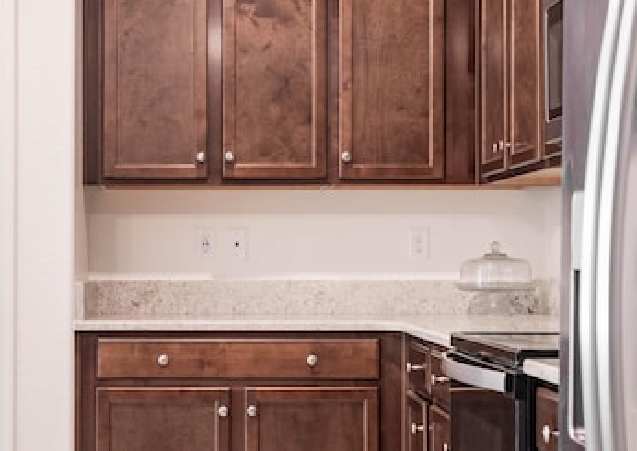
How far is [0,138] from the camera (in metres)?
3.25

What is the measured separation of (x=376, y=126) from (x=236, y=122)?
20.3 inches

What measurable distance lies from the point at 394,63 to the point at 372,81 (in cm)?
11

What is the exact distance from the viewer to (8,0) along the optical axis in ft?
10.8

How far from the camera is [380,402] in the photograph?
10.8 feet

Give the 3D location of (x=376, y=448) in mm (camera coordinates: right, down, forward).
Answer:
(197, 761, 3287)

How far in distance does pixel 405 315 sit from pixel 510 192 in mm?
678

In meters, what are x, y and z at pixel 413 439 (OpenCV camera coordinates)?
(0.31, 0.70, 3.16)

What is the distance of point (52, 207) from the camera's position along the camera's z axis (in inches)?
128

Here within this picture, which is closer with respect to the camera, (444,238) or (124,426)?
(124,426)

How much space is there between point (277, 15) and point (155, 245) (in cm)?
102

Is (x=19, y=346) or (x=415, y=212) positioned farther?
(x=415, y=212)

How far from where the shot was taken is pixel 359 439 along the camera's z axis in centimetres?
329

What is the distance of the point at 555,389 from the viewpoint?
1.92 m

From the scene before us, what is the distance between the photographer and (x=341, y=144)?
3.59 m

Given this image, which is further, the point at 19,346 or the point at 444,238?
the point at 444,238

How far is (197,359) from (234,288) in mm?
627

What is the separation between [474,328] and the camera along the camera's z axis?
3.01 metres

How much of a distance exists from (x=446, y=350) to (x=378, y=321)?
82 cm

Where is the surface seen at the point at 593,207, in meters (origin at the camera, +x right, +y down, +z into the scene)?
(0.29, -0.02, 1.05)

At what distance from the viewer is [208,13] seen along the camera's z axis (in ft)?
11.6
